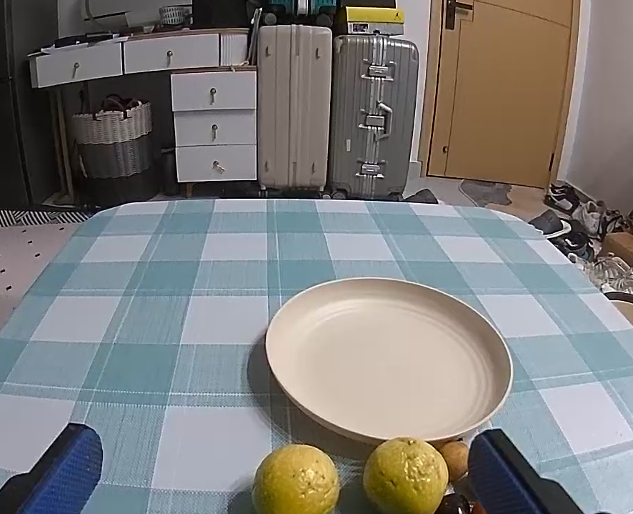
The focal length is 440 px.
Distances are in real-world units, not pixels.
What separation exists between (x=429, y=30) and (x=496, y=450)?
7.690 ft

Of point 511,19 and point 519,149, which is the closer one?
point 511,19

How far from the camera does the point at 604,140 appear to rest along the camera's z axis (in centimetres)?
201.8

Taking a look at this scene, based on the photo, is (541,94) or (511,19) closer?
(511,19)

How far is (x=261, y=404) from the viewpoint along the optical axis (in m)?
0.30

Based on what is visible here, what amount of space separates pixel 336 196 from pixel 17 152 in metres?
1.43

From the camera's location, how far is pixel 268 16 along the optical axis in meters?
1.57

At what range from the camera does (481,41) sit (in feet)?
6.72

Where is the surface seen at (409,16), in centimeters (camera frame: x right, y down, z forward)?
(48.8, -123.2, 197.1)

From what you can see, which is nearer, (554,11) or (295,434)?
(295,434)

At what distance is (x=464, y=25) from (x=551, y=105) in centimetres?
71.7

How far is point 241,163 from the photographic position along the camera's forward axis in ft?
5.90

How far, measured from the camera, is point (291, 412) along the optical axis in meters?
0.30

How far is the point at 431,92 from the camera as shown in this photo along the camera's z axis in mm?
2177

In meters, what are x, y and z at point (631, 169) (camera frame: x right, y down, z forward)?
(1.630, -0.490, 1.815)

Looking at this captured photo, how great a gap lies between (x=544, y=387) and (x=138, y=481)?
0.33 m

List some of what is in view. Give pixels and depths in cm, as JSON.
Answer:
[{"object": "desk", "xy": [168, 312], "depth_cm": 39.8}, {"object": "suitcases", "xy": [339, 111], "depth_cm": 172.2}]

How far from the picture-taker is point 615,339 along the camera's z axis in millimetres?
396
